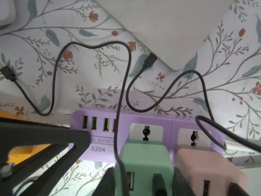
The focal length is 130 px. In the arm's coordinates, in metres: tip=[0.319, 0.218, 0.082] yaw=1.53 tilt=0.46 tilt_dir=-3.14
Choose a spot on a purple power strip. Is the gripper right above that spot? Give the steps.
Purple power strip: at (101, 145)
Spot straight below the gripper: (144, 176)
Offset right in the image ≈ -0.044 m
Offset up in the image ≈ 0.009 m
Image right, in the arm's axes = (cos(yaw), sin(yaw)) = (cos(1.53), sin(1.53)) = (0.041, 0.999)
Image up, in the arm's axes = (-sin(yaw), cos(yaw)) = (-0.999, 0.041)
Move = offset right × image right + offset up × image up = -0.044 × (0.041, 0.999) + 0.009 × (-0.999, 0.041) = (-0.011, -0.044) m
Goal = tip + move = (0.319, 0.218) + (-0.011, -0.044) = (0.308, 0.174) m
Distance to move = √((-0.011)² + (-0.044)²) = 0.045 m
Lined up (within 0.02 m)? 0.045 ≥ 0.02, so no
